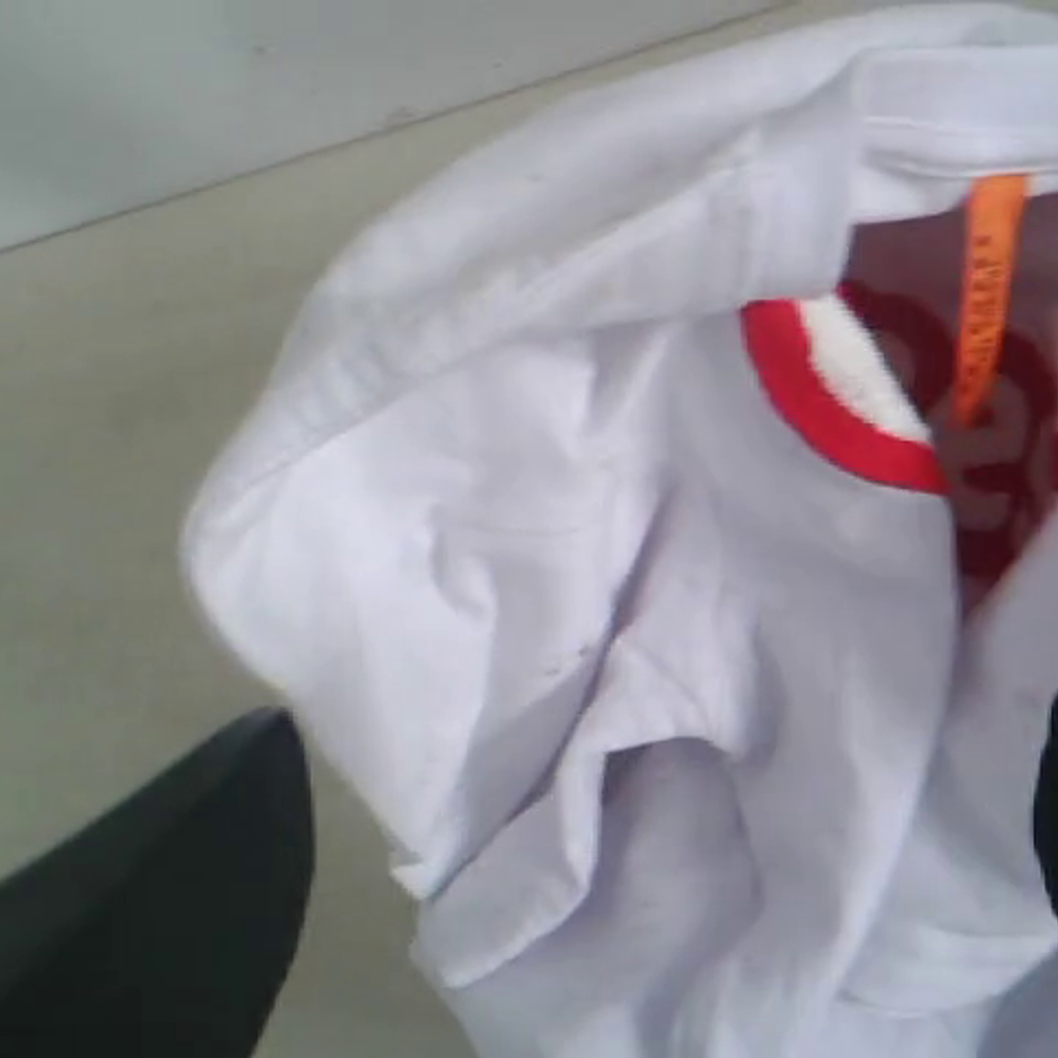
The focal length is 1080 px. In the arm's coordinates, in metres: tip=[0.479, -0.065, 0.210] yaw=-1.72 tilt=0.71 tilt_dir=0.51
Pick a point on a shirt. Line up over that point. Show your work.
Shirt: at (605, 508)
Going straight down, the gripper lands at: (936, 743)
Error right in the image ≈ -0.068 m
Error up in the image ≈ 0.049 m
Image right, in the arm's axes = (cos(yaw), sin(yaw)) = (cos(-1.72), sin(-1.72)) = (-0.149, -0.989)
Image up, in the arm's axes = (-sin(yaw), cos(yaw)) = (0.989, -0.149)
Move = error right * image right + error up * image up = -0.068 * (-0.149, -0.989) + 0.049 * (0.989, -0.149) = (0.059, 0.060) m
Goal = tip + move = (0.479, -0.065) + (0.059, 0.060) = (0.538, -0.005) m
Length of the move = sqrt(0.059^2 + 0.060^2) = 0.084 m
Lined up before moving (within 0.02 m)? 0.084 >= 0.02, so no
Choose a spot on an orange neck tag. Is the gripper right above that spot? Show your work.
Orange neck tag: at (981, 287)
Going straight down, the gripper lands at: (936, 743)
Error right in the image ≈ 0.013 m
Error up in the image ≈ 0.097 m
Image right, in the arm's axes = (cos(yaw), sin(yaw)) = (cos(-1.72), sin(-1.72)) = (-0.149, -0.989)
Image up, in the arm's axes = (-sin(yaw), cos(yaw)) = (0.989, -0.149)
Move = error right * image right + error up * image up = 0.013 * (-0.149, -0.989) + 0.097 * (0.989, -0.149) = (0.094, -0.027) m
Goal = tip + move = (0.479, -0.065) + (0.094, -0.027) = (0.573, -0.092) m
Length of the move = sqrt(0.094^2 + (-0.027)^2) = 0.098 m
Lined up (within 0.02 m)? 0.098 >= 0.02, so no
